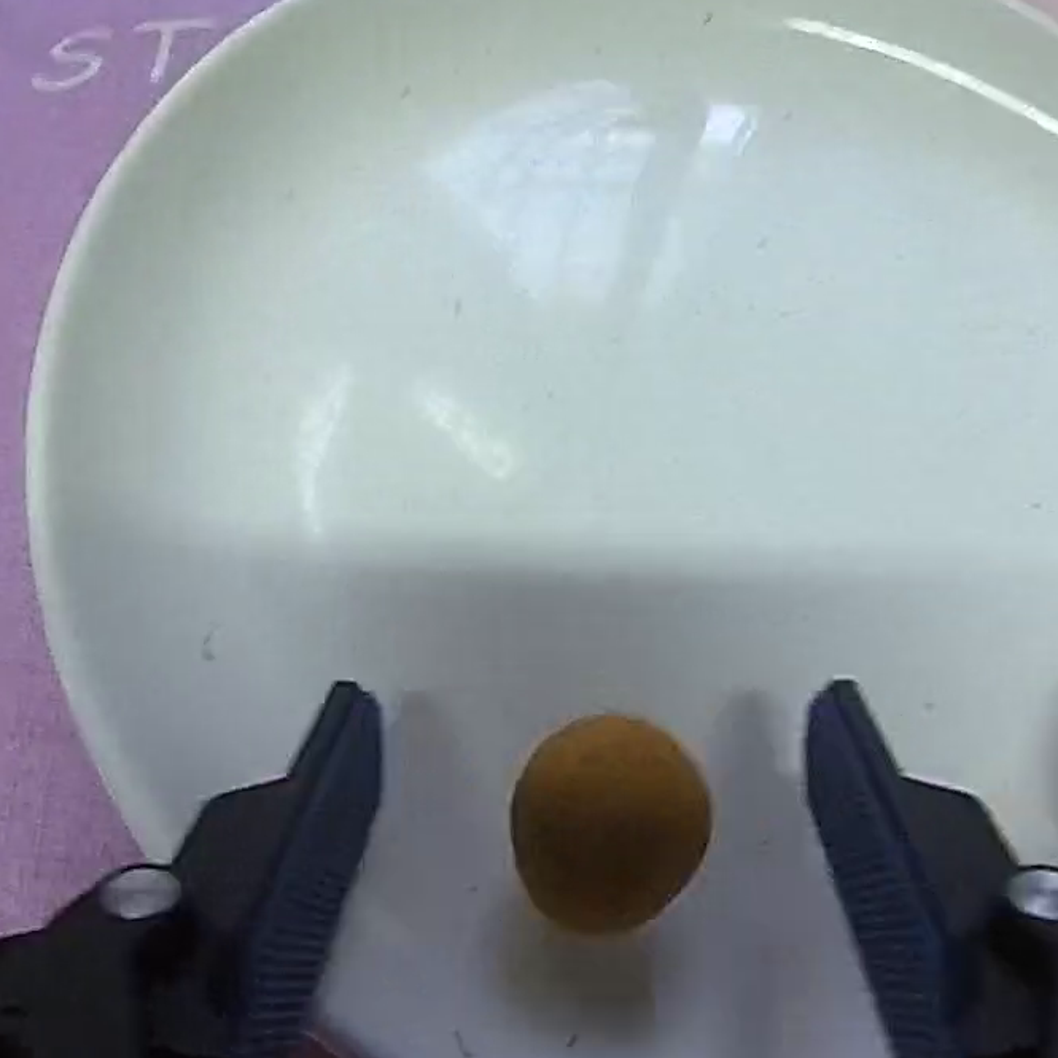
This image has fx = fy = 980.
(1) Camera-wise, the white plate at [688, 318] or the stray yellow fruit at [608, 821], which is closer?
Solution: the stray yellow fruit
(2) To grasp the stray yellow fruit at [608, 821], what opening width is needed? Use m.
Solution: 0.024 m
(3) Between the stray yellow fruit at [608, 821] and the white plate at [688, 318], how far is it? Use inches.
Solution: 4.0 in
